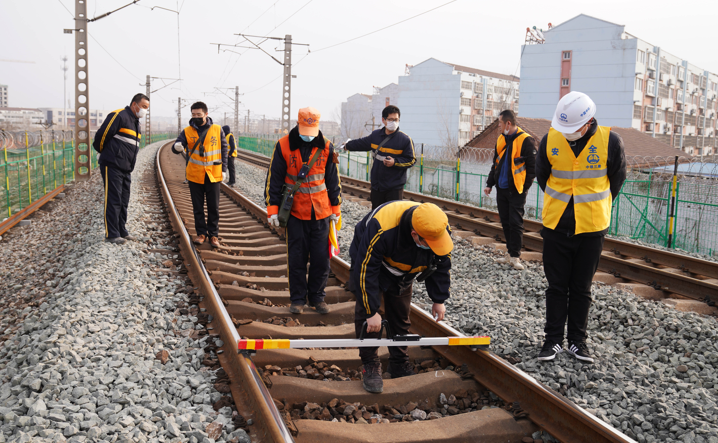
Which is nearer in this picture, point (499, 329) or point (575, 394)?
point (575, 394)

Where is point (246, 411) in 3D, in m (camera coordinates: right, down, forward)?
(-0.69, 1.16, 3.30)

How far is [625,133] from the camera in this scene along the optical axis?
39.5 metres

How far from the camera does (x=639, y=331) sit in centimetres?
508

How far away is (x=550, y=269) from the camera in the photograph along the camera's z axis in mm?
4485

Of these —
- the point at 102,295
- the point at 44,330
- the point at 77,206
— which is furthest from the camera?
the point at 77,206

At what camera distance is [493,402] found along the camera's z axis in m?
3.78

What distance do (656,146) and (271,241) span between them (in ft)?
129

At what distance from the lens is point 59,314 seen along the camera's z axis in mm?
4679

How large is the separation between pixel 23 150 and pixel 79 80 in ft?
11.9

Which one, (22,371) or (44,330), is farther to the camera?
(44,330)

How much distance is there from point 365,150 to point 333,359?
3.79m

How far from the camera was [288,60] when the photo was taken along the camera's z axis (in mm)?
28460

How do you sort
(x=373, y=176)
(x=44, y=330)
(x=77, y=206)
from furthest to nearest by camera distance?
1. (x=77, y=206)
2. (x=373, y=176)
3. (x=44, y=330)

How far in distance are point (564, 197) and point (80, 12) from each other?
1909 cm

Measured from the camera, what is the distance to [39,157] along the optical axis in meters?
14.4

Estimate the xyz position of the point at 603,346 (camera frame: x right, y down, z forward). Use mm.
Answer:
(2138, 1090, 4721)

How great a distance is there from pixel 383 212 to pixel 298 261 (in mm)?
1756

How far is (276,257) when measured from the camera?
7.08 metres

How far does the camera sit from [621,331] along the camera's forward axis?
513 centimetres

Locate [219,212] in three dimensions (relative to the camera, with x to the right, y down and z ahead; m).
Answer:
(-2.81, -0.18, 10.88)

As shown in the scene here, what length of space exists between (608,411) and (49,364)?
375 centimetres

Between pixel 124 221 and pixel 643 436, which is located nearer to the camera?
pixel 643 436
